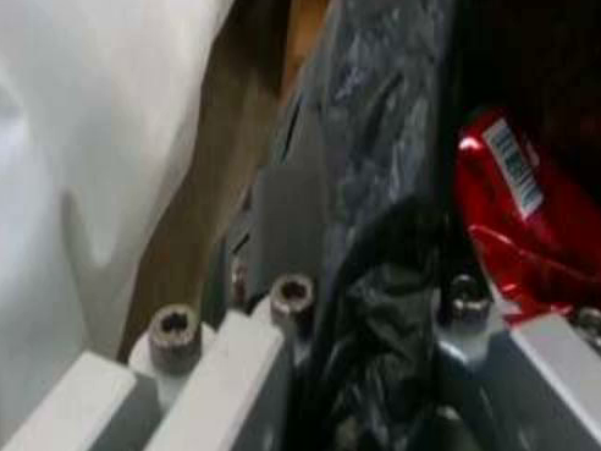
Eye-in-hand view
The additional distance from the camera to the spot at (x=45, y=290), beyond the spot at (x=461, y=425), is 85 millimeters.
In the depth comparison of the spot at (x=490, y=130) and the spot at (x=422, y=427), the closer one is the spot at (x=422, y=427).
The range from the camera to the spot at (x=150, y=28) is 243 millimeters.
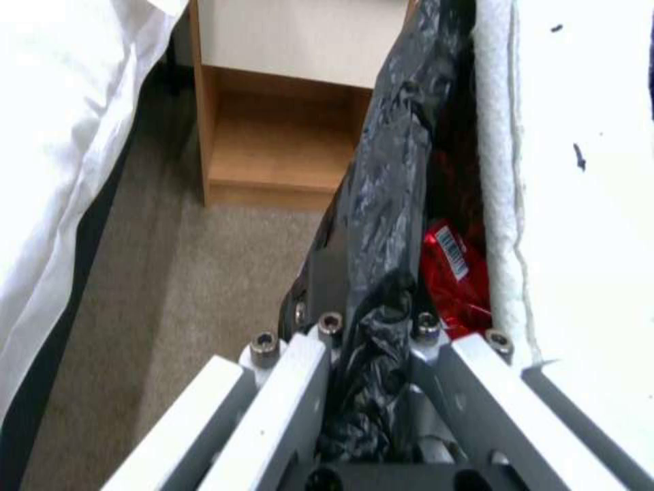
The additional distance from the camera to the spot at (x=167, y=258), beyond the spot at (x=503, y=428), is 626 millimeters.
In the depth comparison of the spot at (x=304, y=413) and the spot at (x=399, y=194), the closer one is the spot at (x=304, y=413).
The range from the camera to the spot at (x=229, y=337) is 645 millimeters.
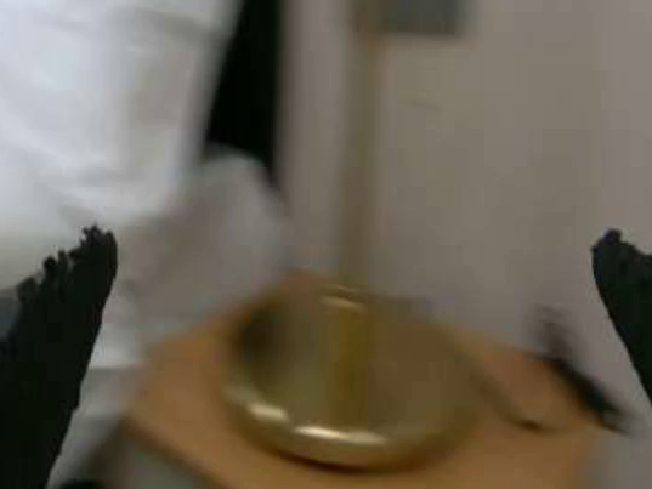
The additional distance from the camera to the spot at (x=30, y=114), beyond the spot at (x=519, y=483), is 217 millimeters.
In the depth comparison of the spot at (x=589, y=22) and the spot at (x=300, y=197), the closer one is the spot at (x=589, y=22).
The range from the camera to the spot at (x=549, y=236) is 678 millimeters.
